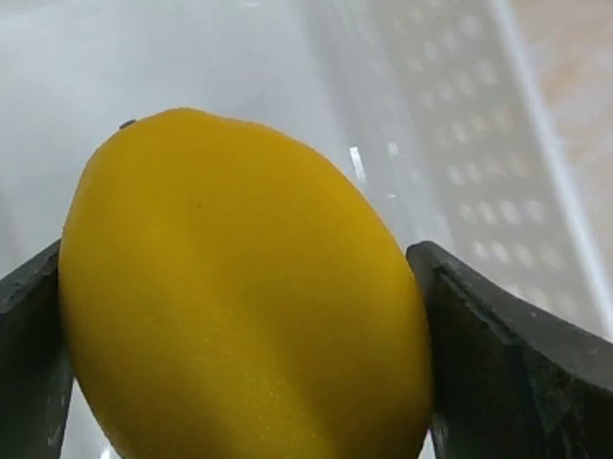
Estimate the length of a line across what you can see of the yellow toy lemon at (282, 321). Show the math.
Actual size ≈ 6.4 cm
Opposite edges: (68, 337), (424, 311)
Size in the image = √((424 - 68)² + (337 - 311)²) = 357 px
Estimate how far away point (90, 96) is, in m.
0.254
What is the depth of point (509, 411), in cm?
9.0
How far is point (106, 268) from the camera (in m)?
0.111
